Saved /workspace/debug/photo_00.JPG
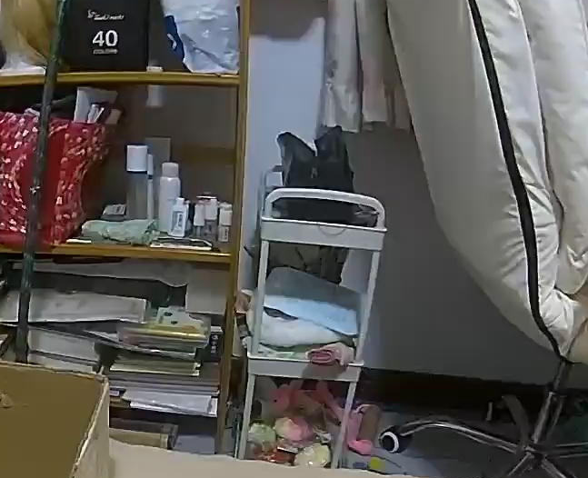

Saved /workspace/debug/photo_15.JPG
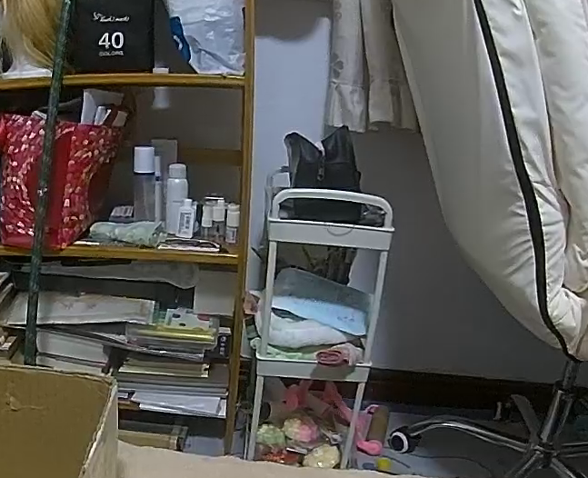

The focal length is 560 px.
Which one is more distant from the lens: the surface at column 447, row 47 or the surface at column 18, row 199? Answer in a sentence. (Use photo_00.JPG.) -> Comparing the surface at column 18, row 199 and the surface at column 447, row 47, the more distant object is the surface at column 18, row 199.
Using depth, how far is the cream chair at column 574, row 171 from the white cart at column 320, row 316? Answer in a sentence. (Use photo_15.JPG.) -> The actual distance between the cream chair at column 574, row 171 and the white cart at column 320, row 316 is close to 50.2 centimetres.
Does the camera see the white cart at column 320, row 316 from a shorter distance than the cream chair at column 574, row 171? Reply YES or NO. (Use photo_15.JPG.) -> NO
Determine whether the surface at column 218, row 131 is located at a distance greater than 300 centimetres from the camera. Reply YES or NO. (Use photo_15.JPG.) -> NO
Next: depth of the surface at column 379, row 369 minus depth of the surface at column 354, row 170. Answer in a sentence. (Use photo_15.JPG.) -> Seen from the camera, the surface at column 379, row 369 lies further off than the surface at column 354, row 170 by about 53.2 centimetres.
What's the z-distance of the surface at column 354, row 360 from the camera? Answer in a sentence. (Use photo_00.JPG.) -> The camera is separated from the surface at column 354, row 360 by 91.8 centimetres.
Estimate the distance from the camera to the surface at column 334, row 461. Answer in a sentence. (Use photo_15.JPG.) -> From the lens, the surface at column 334, row 461 is about 102.7 centimetres away.
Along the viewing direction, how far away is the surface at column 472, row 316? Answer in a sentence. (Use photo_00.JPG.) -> From where the picture was taken, the surface at column 472, row 316 is about 138.3 centimetres away.
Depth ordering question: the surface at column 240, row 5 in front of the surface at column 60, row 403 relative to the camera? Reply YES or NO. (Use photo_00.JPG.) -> NO
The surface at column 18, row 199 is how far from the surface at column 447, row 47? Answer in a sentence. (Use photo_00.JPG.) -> As the crow flies, the surface at column 447, row 47 to the surface at column 18, row 199 is 77.4 centimetres.
